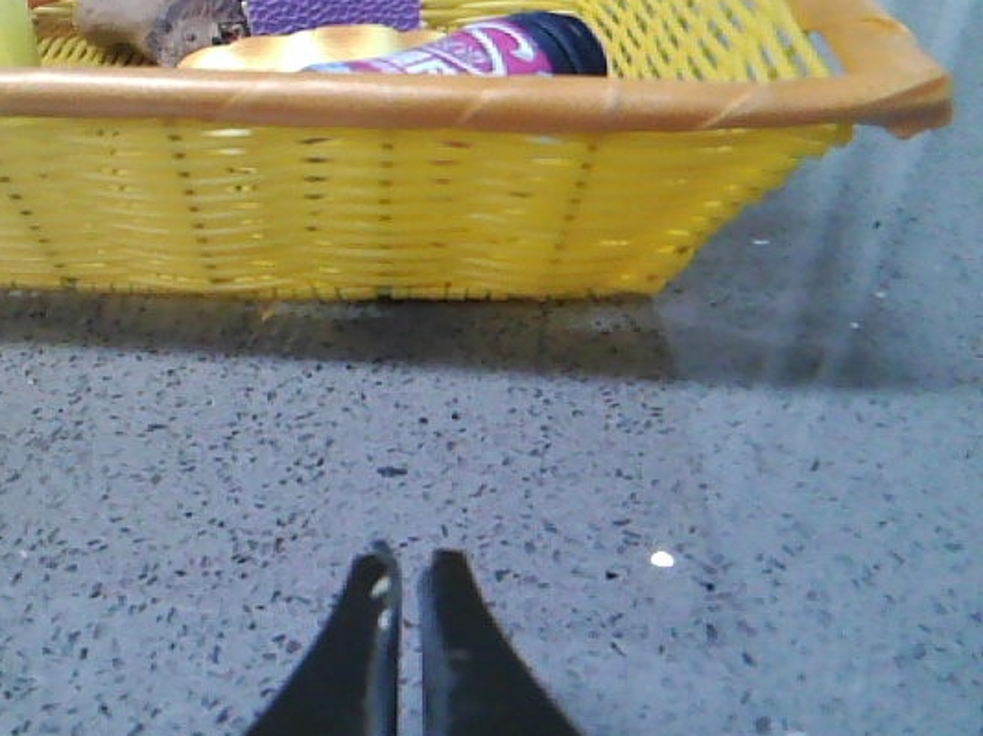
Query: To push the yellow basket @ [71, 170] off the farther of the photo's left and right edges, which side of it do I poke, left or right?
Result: Left.
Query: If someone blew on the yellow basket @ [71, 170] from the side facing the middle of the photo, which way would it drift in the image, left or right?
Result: Left.
